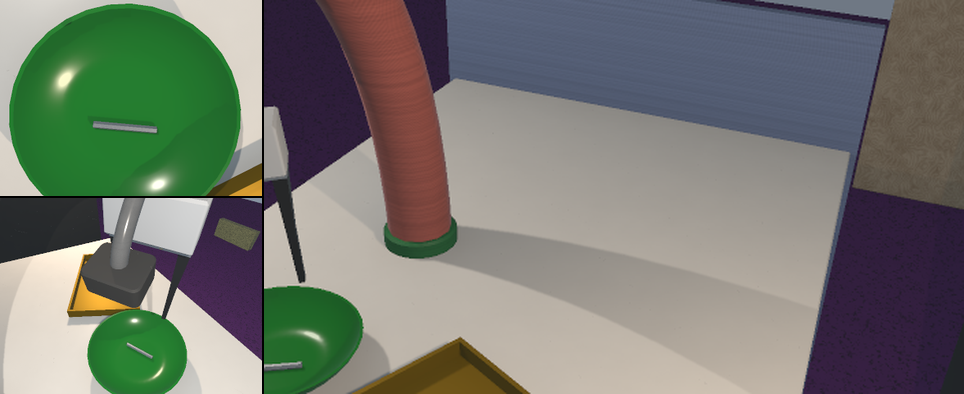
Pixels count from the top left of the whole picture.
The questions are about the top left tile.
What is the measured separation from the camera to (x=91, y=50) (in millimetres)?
198

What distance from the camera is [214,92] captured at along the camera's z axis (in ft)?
0.65

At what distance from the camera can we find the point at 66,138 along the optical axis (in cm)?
21.3

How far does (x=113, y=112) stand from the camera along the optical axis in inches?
8.47

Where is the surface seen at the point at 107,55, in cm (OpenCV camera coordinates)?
(-1.9, -3.4, 20.4)

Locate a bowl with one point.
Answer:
(125, 87)

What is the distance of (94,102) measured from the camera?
21.3cm

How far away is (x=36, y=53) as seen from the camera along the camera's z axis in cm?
17.6

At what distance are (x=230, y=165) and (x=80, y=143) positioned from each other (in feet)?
0.47

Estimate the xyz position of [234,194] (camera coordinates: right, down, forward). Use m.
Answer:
(0.094, 0.087, 0.213)

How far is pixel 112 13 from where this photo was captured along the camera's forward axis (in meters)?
0.18

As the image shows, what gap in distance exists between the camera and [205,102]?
0.670 ft
